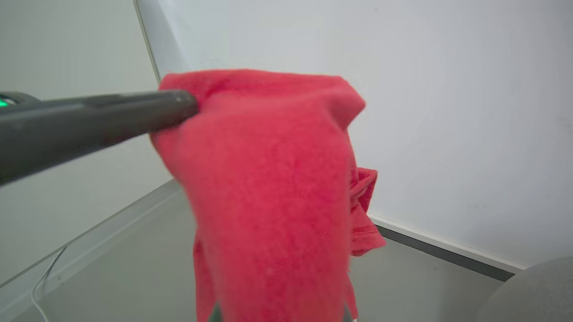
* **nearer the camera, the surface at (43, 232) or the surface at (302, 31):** The surface at (302, 31).
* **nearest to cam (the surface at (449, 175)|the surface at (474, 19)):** The surface at (474, 19).
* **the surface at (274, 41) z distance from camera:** 483 millimeters.
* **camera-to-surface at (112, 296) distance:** 471 millimeters.
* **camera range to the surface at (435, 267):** 466 millimeters.
